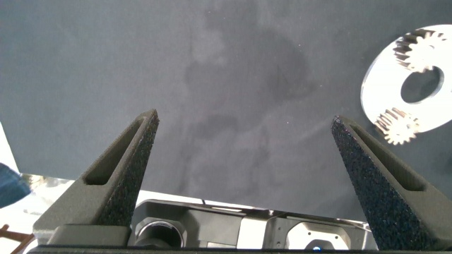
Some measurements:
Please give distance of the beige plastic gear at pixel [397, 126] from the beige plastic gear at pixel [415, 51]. roughly 10.4cm
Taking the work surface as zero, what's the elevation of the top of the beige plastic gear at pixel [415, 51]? roughly 2.8cm
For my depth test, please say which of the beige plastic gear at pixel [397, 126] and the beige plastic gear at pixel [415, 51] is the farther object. the beige plastic gear at pixel [397, 126]
